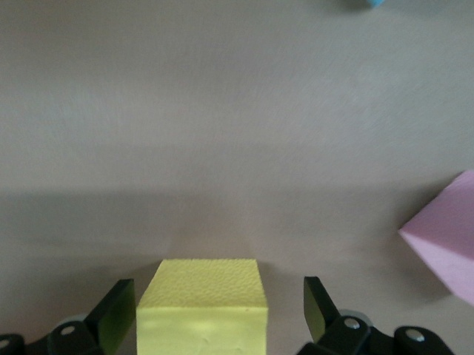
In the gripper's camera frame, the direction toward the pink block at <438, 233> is up.
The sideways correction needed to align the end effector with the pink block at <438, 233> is 125 mm to the right.
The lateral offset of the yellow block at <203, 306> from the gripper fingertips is 5 mm to the left.
